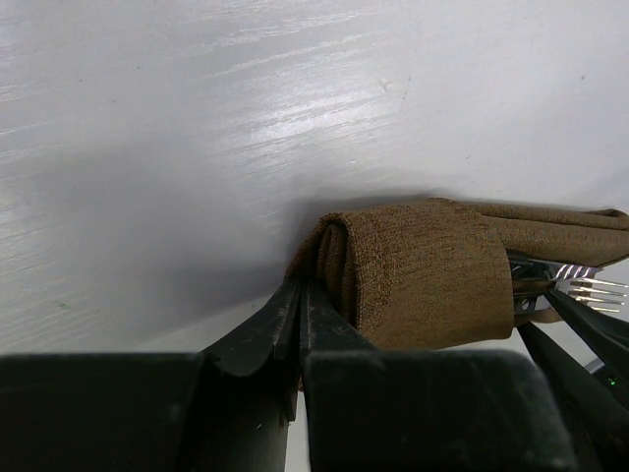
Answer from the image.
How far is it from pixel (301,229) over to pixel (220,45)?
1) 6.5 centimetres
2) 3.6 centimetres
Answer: 1)
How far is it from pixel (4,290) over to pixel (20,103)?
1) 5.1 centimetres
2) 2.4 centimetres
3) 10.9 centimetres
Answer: 1)
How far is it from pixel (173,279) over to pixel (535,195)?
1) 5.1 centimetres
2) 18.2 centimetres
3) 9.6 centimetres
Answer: 2)
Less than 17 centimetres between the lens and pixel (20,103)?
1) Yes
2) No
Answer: 1)
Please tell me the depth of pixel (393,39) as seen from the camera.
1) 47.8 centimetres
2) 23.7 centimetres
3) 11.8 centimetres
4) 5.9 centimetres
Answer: 3)
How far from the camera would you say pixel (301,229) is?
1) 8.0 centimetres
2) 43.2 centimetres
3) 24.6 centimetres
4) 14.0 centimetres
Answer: 4)
